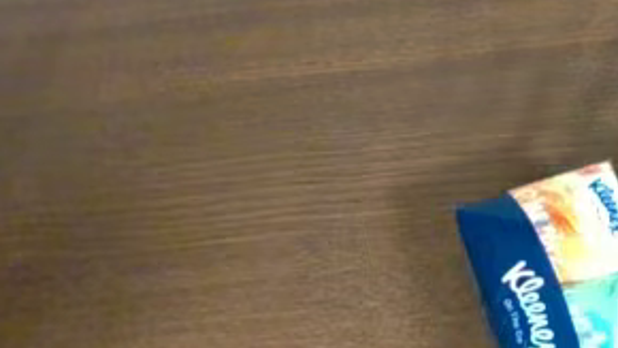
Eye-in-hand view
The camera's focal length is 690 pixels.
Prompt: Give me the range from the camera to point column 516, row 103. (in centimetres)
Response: Approx. 38.1 centimetres.

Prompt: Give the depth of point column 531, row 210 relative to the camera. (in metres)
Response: Approx. 0.286 metres.

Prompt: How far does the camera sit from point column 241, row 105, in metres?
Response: Approx. 0.437 metres.

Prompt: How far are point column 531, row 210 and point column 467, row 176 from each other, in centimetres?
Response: Approx. 8.4 centimetres.

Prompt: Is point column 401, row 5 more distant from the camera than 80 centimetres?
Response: No.

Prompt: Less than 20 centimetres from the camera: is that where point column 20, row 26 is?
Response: No.

